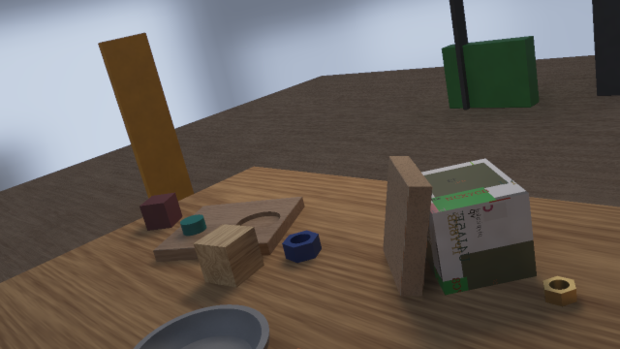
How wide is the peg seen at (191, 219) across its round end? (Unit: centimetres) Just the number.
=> 2.2
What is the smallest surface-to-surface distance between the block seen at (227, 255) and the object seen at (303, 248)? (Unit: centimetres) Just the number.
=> 1.8
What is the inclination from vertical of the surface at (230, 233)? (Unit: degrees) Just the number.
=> 90
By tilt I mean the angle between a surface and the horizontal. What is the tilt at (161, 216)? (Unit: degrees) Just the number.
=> 90
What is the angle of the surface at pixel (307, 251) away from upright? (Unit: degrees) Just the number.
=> 0
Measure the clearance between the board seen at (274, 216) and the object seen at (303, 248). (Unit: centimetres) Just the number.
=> 1.7
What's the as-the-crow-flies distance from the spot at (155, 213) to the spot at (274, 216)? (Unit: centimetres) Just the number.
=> 13.3
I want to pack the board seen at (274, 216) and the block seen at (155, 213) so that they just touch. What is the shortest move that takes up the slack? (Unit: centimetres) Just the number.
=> 2.8
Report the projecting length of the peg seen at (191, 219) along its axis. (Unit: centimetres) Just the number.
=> 1.1
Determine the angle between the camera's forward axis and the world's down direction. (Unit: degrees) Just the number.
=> 72
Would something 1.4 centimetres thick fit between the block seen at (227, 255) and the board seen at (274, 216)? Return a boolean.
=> False
